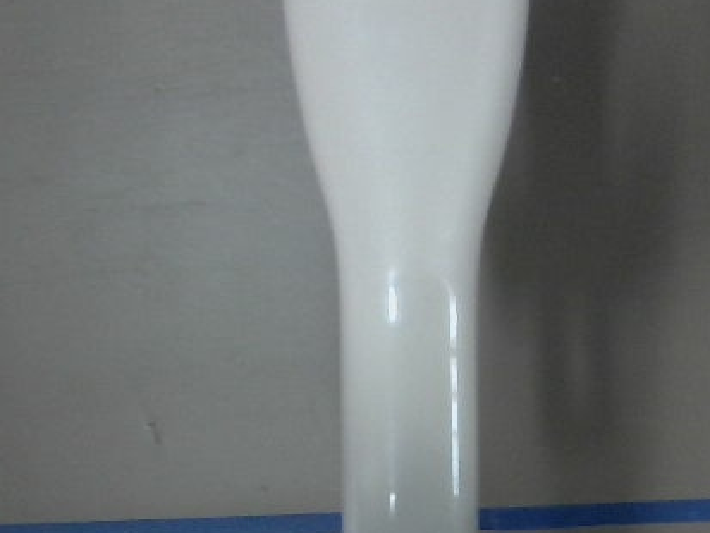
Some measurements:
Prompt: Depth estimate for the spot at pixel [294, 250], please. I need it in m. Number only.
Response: 0.281

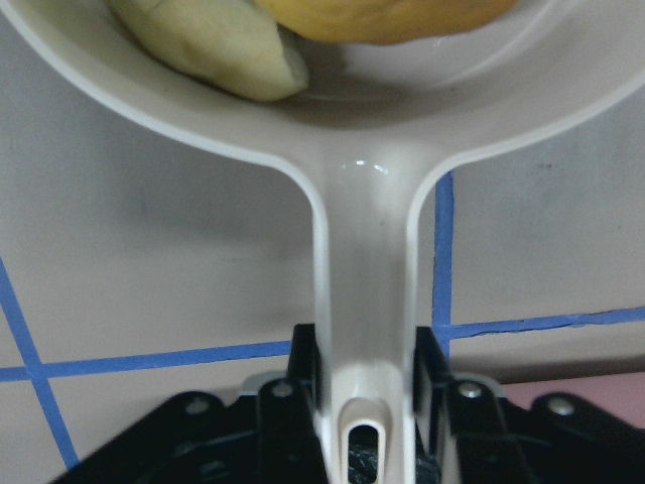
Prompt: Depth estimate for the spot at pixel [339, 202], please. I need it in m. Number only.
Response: 0.144

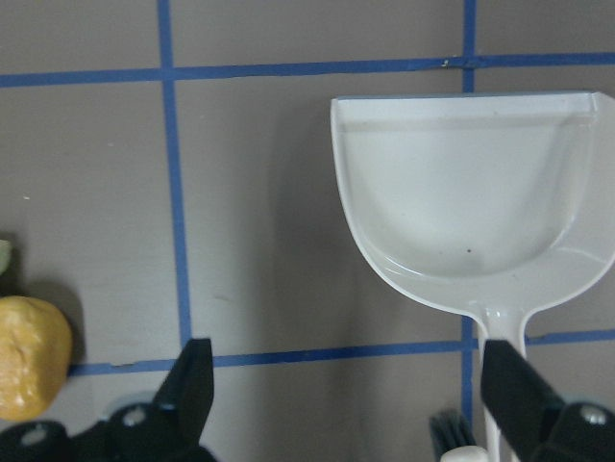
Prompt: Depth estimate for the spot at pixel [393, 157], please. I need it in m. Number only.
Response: 0.362

